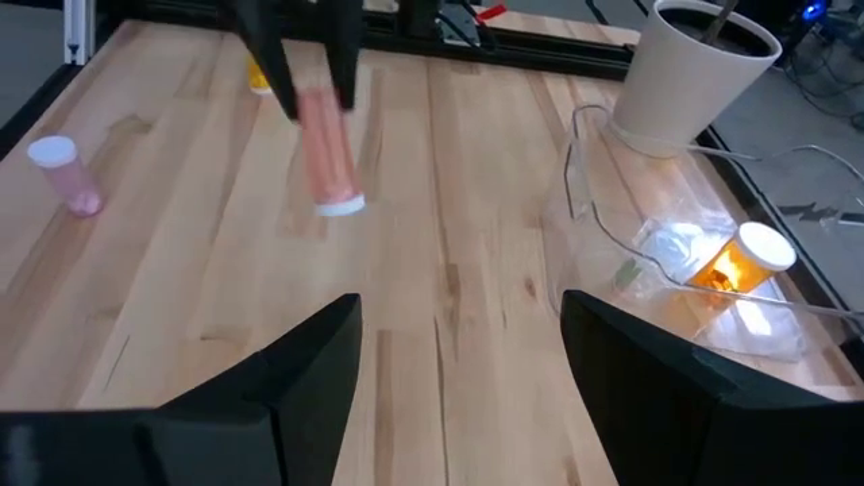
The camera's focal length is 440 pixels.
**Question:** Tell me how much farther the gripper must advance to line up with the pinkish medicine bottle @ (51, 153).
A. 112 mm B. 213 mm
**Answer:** B.

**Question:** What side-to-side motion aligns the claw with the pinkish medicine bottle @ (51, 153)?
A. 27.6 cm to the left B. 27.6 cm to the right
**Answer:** A.

